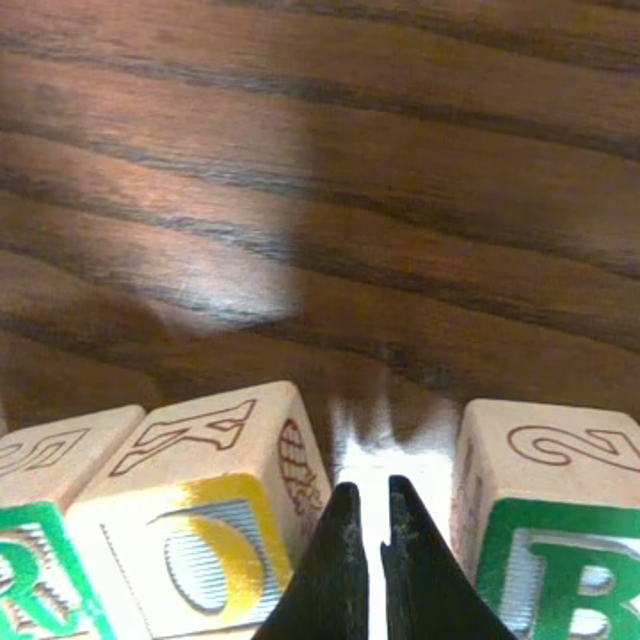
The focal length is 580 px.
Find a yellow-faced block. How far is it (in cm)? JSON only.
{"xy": [194, 512], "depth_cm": 7.8}
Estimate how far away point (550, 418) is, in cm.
9.7
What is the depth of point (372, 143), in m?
0.09
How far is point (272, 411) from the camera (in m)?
0.09
